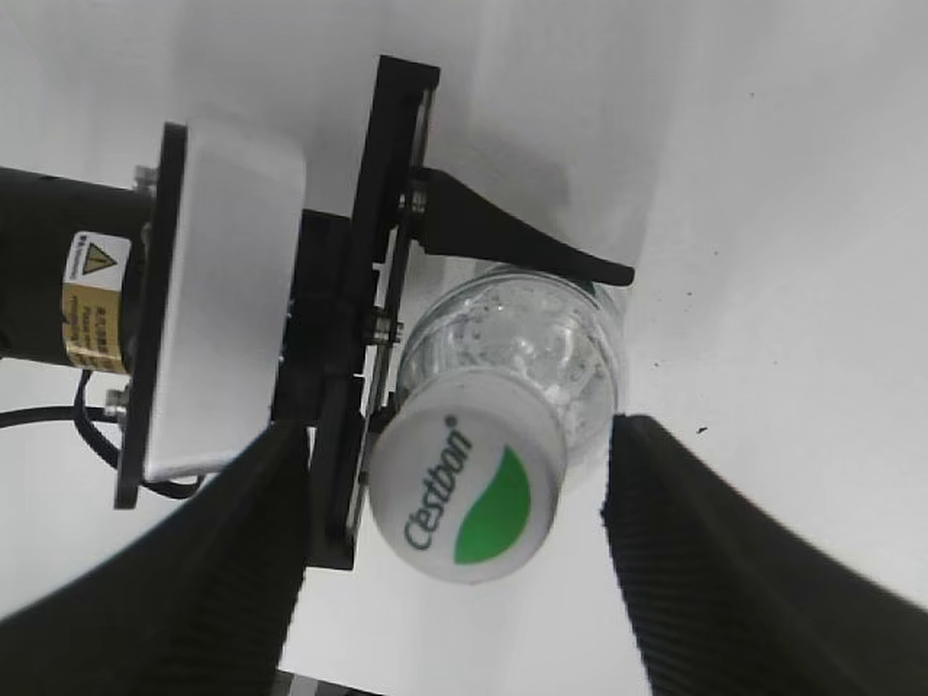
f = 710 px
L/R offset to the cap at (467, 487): 1 mm to the right.
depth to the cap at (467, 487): 110 mm.
